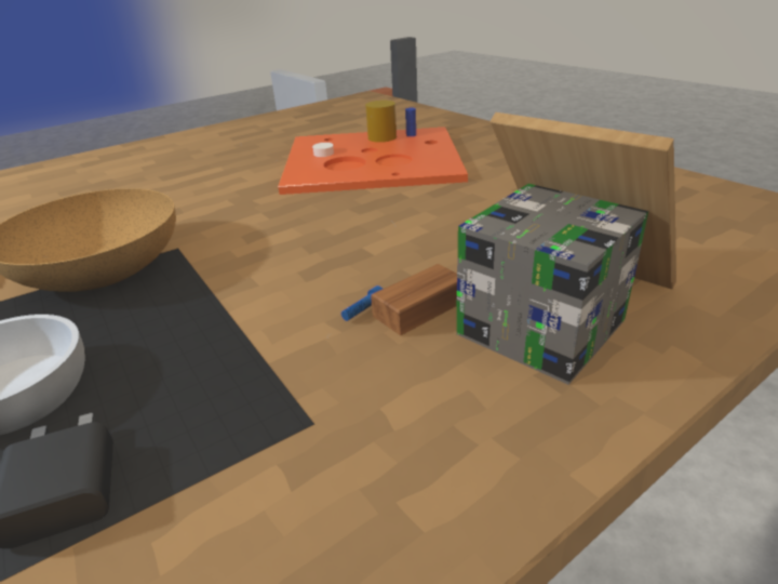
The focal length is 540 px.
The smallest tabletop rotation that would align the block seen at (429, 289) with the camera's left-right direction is 38°.
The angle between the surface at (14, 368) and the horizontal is 0°.
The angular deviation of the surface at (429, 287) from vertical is 90°.
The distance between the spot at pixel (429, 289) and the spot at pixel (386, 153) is 32 centimeters.
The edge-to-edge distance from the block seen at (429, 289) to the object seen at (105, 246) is 17 centimeters.
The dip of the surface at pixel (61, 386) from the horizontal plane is 78°.
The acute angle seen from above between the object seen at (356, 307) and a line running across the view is 48°.
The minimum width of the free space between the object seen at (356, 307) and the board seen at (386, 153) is 21 centimeters.
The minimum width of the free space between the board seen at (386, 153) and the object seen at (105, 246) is 13 centimeters.
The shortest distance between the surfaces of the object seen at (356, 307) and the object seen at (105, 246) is 16 centimeters.
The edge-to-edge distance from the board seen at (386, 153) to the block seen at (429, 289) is 20 centimeters.
